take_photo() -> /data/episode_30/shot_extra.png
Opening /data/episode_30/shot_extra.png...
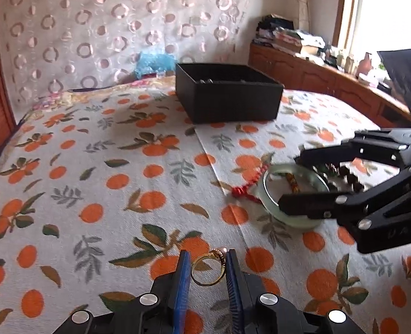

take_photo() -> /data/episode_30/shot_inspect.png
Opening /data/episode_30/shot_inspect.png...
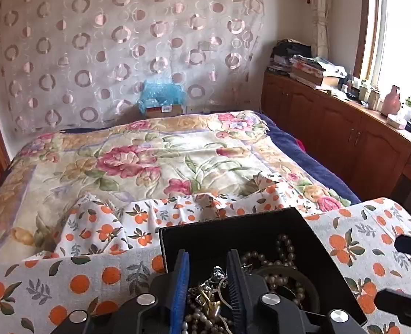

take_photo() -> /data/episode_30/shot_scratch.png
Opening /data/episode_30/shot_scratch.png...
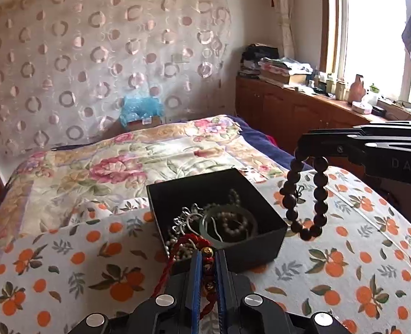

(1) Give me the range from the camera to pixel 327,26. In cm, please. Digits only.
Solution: 144.9
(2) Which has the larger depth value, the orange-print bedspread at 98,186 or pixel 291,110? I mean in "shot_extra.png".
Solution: pixel 291,110
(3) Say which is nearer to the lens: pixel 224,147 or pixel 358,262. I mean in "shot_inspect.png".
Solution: pixel 358,262
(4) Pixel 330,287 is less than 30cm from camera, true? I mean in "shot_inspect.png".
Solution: yes
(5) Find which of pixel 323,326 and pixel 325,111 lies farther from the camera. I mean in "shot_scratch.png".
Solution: pixel 325,111
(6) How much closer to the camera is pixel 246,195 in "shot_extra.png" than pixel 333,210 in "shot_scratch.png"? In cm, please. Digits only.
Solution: 13.5
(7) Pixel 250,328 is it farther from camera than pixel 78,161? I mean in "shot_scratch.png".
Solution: no
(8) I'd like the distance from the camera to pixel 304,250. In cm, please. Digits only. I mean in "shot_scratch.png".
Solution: 25.5
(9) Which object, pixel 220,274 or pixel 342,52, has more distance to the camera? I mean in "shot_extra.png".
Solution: pixel 342,52
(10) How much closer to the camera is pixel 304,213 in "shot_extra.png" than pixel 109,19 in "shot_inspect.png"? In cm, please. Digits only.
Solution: 121.2
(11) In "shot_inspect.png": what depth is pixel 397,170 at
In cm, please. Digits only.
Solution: 92.3
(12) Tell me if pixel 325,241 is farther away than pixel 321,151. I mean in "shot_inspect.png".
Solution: no
